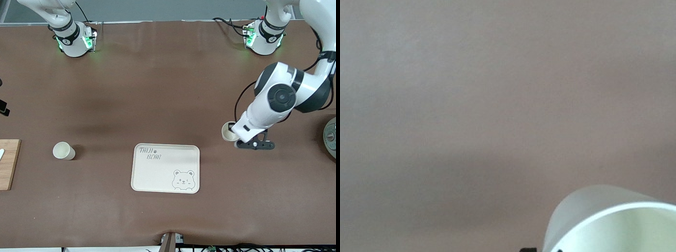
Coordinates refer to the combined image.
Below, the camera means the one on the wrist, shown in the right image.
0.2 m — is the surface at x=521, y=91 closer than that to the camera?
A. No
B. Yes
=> A
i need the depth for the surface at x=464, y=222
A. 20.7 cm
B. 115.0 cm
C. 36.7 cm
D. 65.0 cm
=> C
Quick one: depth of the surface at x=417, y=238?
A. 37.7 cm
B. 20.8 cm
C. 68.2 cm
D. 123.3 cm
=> A
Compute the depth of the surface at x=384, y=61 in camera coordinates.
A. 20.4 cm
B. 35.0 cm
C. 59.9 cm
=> B
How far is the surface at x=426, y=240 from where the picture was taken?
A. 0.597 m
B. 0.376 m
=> B
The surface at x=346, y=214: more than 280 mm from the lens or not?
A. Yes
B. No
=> A
